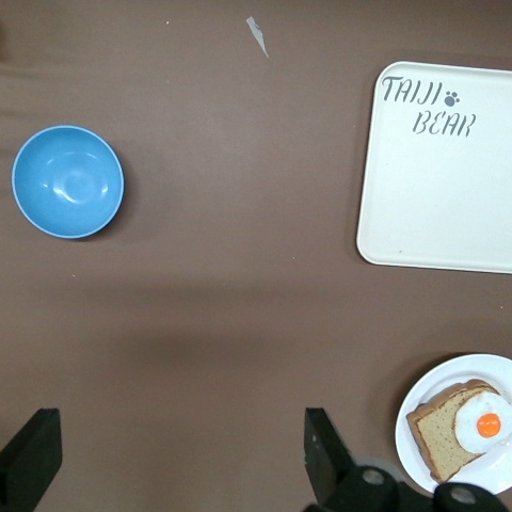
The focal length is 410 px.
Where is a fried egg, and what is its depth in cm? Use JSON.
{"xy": [485, 420], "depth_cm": 57.3}
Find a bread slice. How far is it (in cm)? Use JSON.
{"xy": [431, 421], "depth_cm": 57.5}
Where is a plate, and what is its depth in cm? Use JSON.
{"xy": [511, 459], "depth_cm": 60.1}
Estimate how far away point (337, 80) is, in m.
0.541
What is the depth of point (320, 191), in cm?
56.1
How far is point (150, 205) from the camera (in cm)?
55.8
